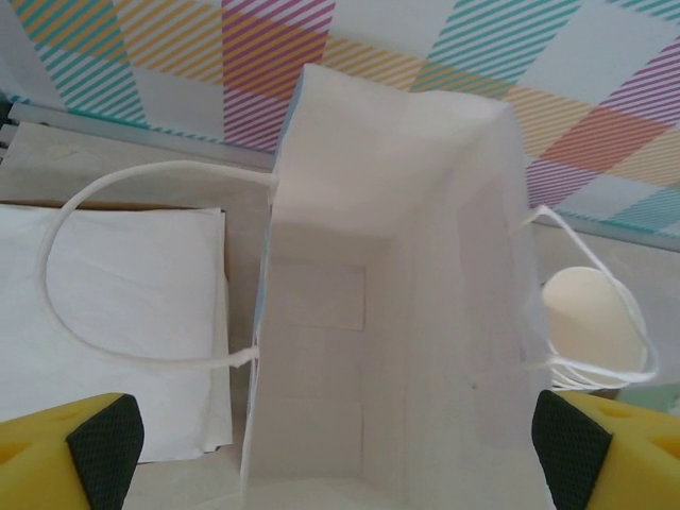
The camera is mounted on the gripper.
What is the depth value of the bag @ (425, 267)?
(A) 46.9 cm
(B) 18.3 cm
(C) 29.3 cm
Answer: C
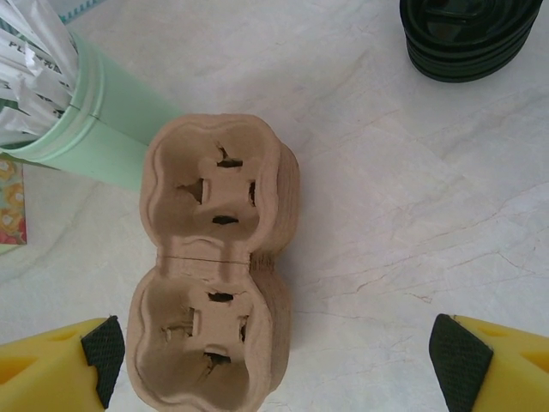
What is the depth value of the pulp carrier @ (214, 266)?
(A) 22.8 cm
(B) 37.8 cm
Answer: A
